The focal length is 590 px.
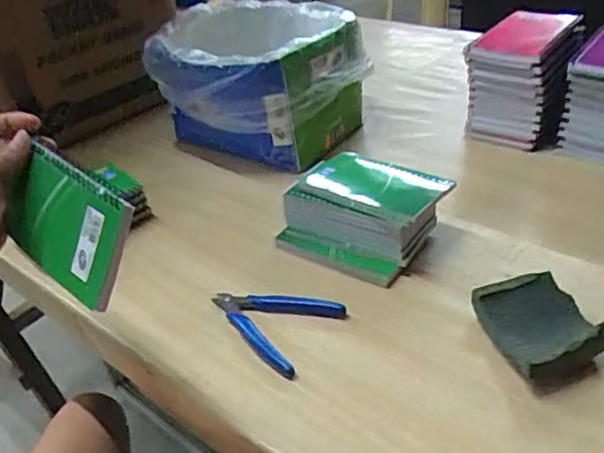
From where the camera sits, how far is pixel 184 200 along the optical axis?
0.701 meters

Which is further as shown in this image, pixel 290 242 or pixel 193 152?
pixel 193 152

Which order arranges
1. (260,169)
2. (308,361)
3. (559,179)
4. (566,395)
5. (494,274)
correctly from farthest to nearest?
1. (260,169)
2. (559,179)
3. (494,274)
4. (308,361)
5. (566,395)

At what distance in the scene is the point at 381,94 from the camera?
0.917m

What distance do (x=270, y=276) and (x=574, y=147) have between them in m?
0.405

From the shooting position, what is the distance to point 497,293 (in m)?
0.493

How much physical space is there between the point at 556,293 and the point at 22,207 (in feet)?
1.412

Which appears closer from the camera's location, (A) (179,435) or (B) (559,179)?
(B) (559,179)

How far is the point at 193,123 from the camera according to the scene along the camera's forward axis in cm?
77.3

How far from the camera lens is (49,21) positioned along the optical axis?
2.654 ft

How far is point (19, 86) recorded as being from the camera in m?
0.791

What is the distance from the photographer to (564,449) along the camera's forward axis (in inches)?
15.48

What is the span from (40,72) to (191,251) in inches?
15.53

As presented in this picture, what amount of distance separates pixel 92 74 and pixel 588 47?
0.657m

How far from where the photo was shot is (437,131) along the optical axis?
31.72 inches

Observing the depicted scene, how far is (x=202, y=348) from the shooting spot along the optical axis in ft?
1.645

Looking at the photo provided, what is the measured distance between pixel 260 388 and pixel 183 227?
260 millimetres

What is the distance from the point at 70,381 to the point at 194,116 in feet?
3.770

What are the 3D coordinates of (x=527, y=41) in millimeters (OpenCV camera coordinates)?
(275, -224, 731)

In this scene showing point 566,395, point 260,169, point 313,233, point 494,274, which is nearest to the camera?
point 566,395

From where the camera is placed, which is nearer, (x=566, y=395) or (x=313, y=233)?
(x=566, y=395)

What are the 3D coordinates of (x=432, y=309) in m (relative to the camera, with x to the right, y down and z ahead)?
(0.115, 0.074, 0.520)

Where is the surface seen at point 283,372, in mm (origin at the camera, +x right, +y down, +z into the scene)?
(-15, 117, 467)
